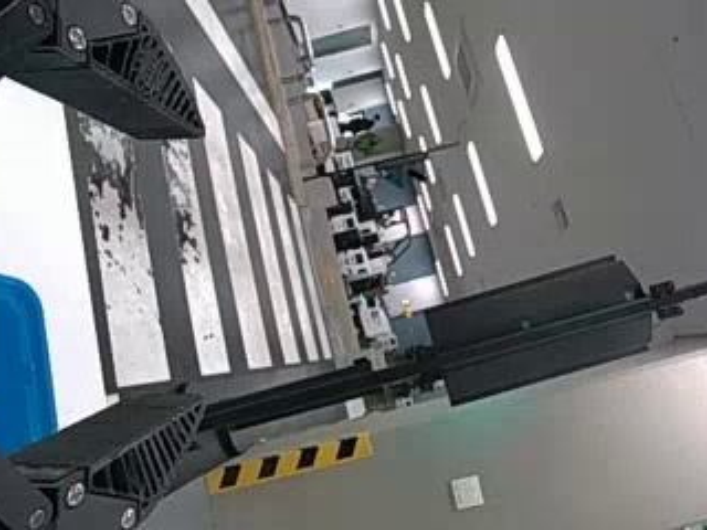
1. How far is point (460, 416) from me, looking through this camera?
218.0 cm
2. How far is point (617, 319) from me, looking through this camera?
147.2 cm
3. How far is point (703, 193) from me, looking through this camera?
229.9 cm
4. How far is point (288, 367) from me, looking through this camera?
424.8 cm
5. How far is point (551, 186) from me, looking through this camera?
437.4 cm
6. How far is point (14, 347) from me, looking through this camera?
36.2 cm
